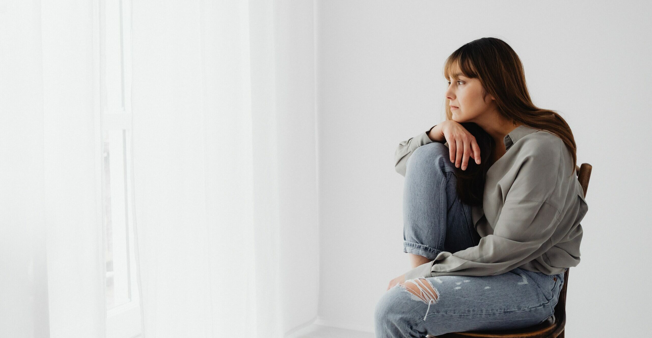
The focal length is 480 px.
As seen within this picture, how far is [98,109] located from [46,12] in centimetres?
24

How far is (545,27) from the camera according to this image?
6.25 feet

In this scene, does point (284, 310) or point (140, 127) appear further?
point (284, 310)

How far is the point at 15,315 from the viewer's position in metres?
0.99

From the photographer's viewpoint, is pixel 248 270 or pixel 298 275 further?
pixel 298 275

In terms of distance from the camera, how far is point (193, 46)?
1.49m

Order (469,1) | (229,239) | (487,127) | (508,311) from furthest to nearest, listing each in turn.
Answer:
(469,1), (229,239), (487,127), (508,311)

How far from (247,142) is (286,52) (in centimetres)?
50

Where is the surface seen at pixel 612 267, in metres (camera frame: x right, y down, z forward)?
(1.11, 0.38, 1.86)

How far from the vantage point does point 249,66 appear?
179cm

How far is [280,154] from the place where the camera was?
2.06 metres

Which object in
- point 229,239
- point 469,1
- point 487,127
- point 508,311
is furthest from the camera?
point 469,1

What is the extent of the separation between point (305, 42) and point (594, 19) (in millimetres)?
1194

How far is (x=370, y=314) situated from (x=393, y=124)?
92cm

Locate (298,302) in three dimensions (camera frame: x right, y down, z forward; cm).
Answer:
(-13, 62, 224)

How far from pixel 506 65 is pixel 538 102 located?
911mm

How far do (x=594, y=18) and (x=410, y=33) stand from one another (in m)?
0.73

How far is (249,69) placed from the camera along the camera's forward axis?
179cm

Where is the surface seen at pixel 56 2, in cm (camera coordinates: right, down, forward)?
(-62, -38, 109)

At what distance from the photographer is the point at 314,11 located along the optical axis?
2346 millimetres

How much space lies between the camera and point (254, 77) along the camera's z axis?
1.83 meters

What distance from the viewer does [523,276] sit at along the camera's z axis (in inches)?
40.1

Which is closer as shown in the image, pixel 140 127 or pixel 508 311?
pixel 508 311
